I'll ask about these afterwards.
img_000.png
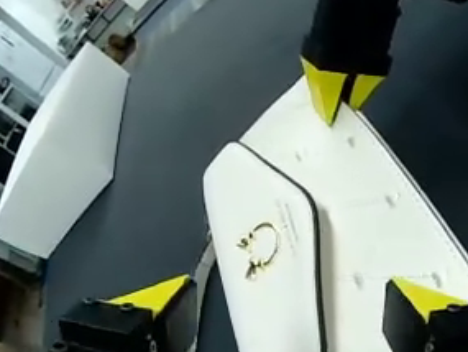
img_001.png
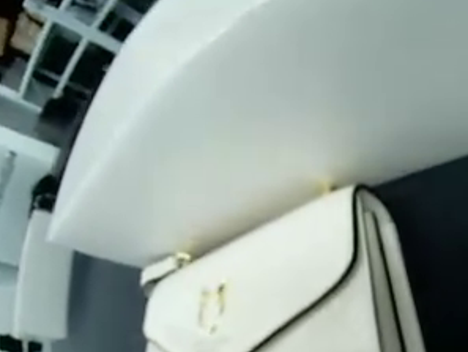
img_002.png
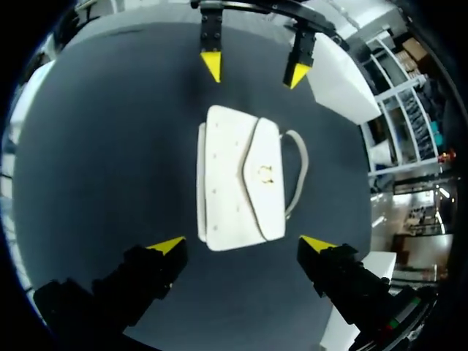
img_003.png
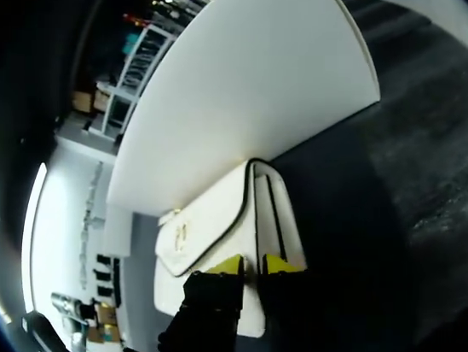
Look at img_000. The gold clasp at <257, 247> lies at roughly 0.206 meters from the camera.
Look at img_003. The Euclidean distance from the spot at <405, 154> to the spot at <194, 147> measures 0.181 meters.
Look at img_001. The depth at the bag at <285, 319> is 0.135 meters.
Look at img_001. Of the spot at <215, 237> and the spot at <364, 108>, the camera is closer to the spot at <364, 108>.
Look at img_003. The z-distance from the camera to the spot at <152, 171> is 0.197 meters.
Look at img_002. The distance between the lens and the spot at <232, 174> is 0.202 meters.
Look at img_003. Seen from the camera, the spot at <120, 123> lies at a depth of 3.195 meters.
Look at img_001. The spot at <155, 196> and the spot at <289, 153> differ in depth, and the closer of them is the spot at <289, 153>.
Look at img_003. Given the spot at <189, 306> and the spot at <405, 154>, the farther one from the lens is the spot at <405, 154>.
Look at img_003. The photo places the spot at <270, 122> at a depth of 0.145 meters.
